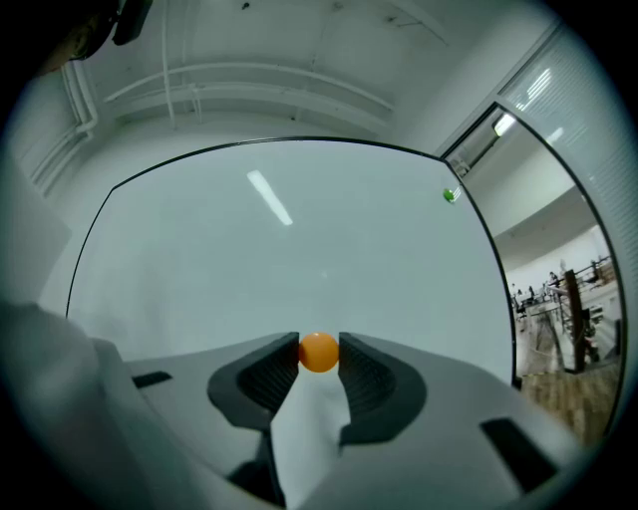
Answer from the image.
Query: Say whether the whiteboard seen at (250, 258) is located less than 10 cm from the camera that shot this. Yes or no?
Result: No
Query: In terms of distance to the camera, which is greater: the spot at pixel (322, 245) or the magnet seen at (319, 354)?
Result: The spot at pixel (322, 245)
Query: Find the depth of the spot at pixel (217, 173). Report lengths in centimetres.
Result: 23.6 cm
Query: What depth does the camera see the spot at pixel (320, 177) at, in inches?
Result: 9.3 in
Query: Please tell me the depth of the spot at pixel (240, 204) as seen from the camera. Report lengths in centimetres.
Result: 20.7 cm
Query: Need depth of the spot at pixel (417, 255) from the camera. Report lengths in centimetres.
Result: 19.1 cm
